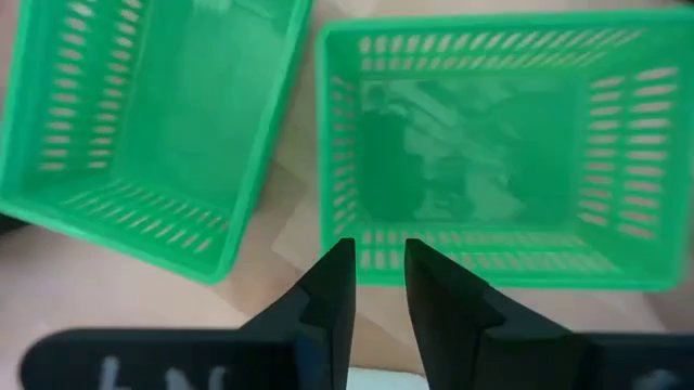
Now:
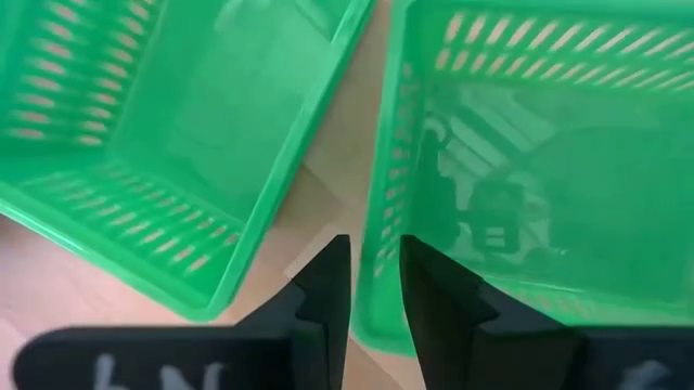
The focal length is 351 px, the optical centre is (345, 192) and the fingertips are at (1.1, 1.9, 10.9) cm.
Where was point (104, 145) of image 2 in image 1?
[109, 167]
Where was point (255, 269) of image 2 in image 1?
[245, 243]
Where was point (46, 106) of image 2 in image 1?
[63, 143]
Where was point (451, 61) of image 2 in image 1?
[373, 64]
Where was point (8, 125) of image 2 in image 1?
[38, 162]
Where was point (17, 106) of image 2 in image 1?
[43, 147]
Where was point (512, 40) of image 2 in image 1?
[420, 47]
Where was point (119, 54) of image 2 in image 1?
[111, 92]
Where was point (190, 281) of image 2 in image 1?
[199, 257]
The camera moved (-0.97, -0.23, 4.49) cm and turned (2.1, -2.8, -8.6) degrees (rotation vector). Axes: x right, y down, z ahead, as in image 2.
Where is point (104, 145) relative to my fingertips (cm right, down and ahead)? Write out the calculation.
Match in image 1: (109, 167)
Lens distortion: small
With the camera's turn undone = (109, 167) rotated by (-2.1, 2.8, 8.6) degrees = (139, 148)
Parallax in x = 139 - 104 = 35 px
Pixels from centre = 139 - 345 = -206 px
Depth = (focal length * move right - pixels from centre * move ahead) / parallax = (351 * (-0.97) - (-206) * 4.49) / 35 = (-340.47 - (-924.94)) / 35 = 584.47 / 35 = 16.7 cm
Right of the camera = (x - centre x) * depth / focal length = (104 - 345) * 16.7 / 351 = -11.5 cm
Down from the camera = (y - centre y) * depth / focal length = (145 - 192) * 16.7 / 351 = -2.2 cm
From the fingertips = (right, down, depth) - fingertips = (-11.5, -2.2, 16.7) - (1.1, 1.9, 10.9) = (-12.6, -4.1, 5.8) cm
Between the fingers? no
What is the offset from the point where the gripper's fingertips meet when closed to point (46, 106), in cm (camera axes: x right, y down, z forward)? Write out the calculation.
Match in image 1: (63, 143)
Lens distortion: small
With the camera's turn undone = (63, 143) rotated by (-2.1, 2.8, 8.6) degrees = (101, 119)
Parallax in x = 101 - 46 = 55 px
Pixels from centre = 101 - 345 = -244 px
Depth = (focal length * move right - pixels from centre * move ahead) / parallax = (351 * (-0.97) - (-244) * 4.49) / 55 = (-340.47 - (-1095.56)) / 55 = 755.09 / 55 = 13.7 cm
Right of the camera: about -11.9 cm
Down from the camera: about -3.4 cm
From the fingertips = (right, down, depth) - fingertips = (-11.9, -3.4, 13.7) - (1.1, 1.9, 10.9) = (-13.0, -5.3, 2.8) cm
Between the fingers? no
